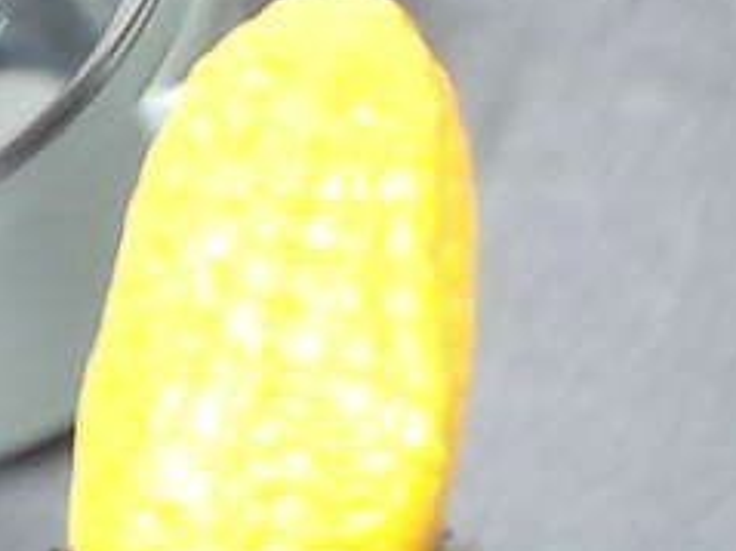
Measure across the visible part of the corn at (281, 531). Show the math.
Real size ≈ 3.2 cm
Endpoints: (71, 508), (432, 548)
Size in the image = √((432 − 71)² + (548 − 508)²) = 363 px
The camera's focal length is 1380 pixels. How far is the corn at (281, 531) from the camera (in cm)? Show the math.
Distance = focal length × real size ÷ size in the image = 1380 × 3.2 ÷ 363 = 12.2 cm
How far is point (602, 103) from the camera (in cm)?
49.7
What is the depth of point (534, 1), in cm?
52.8
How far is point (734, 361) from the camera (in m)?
0.434
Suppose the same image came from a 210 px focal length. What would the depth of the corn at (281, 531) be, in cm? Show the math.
Distance = focal length × real size ÷ size in the image = 210 × 3.2 ÷ 363 = 1.9 cm
